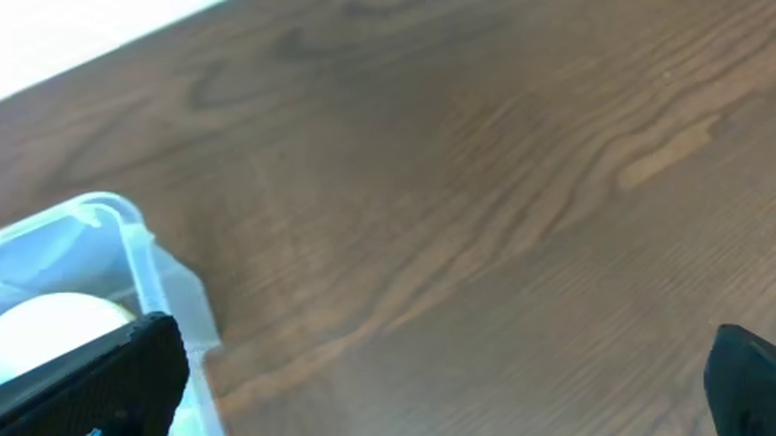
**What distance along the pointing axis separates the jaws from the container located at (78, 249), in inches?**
Still 8.3 inches.

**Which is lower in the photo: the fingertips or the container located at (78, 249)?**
In the photo, the fingertips appear lower than the container located at (78, 249).

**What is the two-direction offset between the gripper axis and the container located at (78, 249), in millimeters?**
Move the gripper 225 millimeters left and 116 millimeters down.

